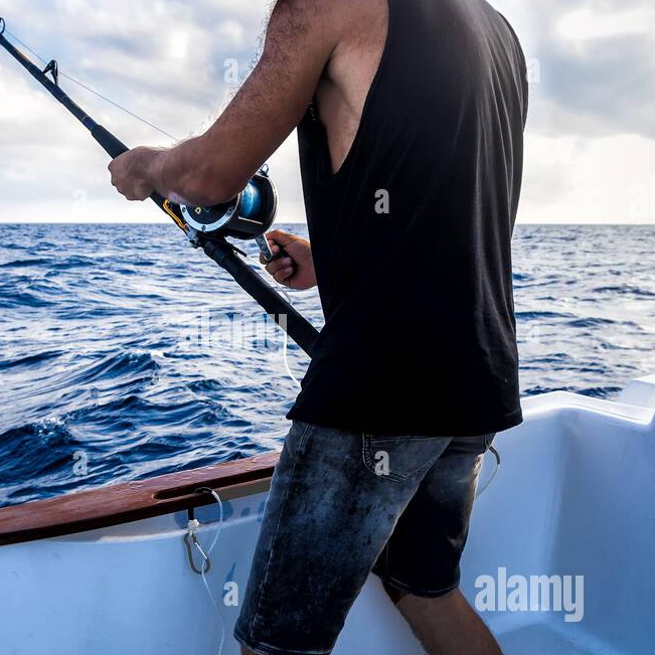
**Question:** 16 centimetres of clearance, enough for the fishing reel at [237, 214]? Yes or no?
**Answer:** yes

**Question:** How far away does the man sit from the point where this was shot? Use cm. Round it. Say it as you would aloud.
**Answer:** one hundred twenty-nine centimetres

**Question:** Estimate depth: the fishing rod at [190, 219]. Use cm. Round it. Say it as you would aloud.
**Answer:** one hundred seventy-three centimetres

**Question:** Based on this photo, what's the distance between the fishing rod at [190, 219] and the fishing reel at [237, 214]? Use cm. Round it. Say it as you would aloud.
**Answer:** thirteen centimetres

